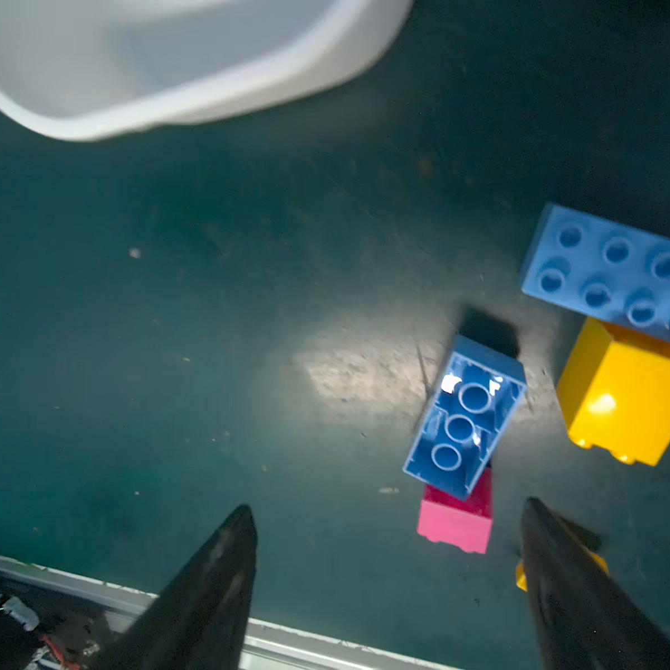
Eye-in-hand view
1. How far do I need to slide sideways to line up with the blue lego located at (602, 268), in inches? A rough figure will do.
Right by 3 in.
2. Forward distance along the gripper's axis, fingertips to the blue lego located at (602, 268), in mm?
64 mm.
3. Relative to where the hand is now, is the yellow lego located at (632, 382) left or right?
Right.
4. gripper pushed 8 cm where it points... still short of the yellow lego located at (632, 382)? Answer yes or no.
No.
